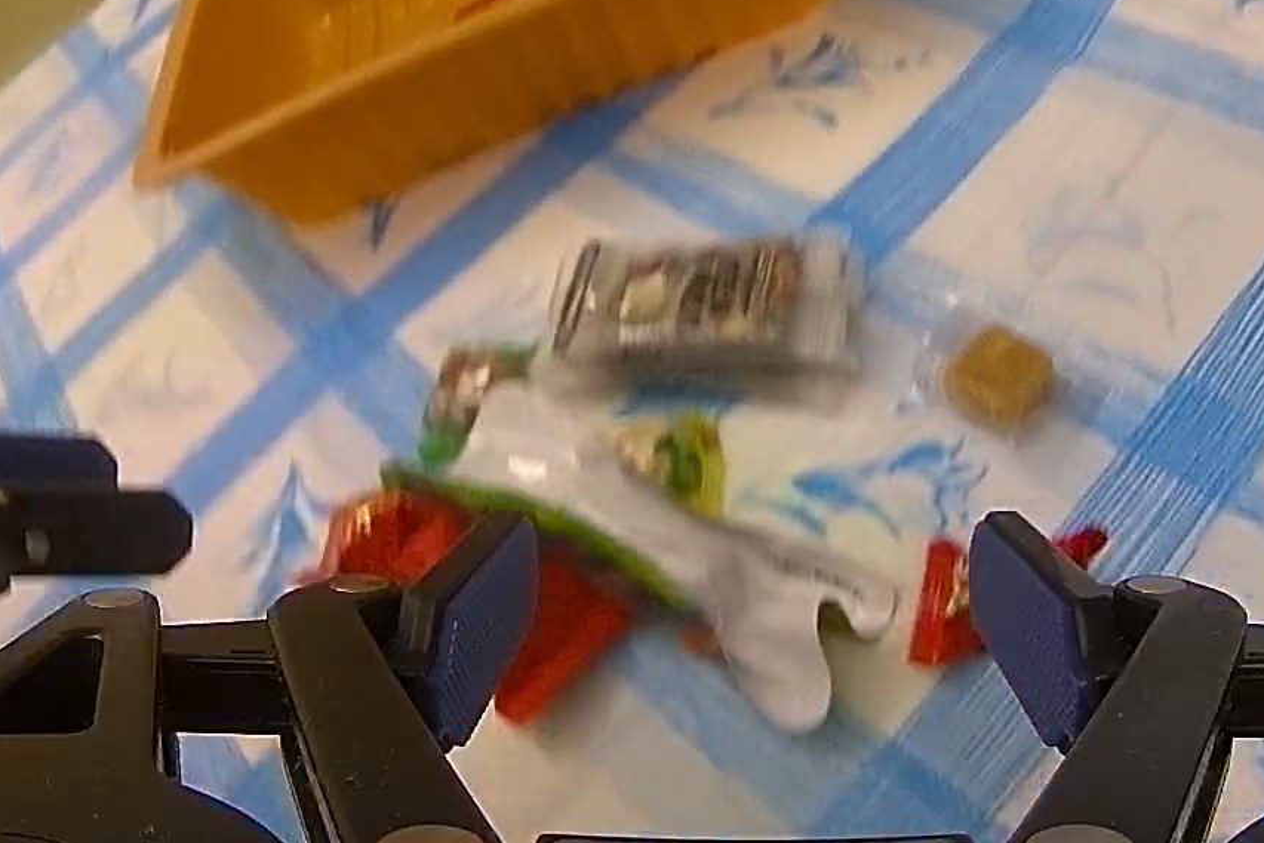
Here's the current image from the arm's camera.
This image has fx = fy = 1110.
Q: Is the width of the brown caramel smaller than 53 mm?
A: Yep
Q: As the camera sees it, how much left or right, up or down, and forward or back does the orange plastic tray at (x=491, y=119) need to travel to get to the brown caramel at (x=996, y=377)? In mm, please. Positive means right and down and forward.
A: +148, +77, -123
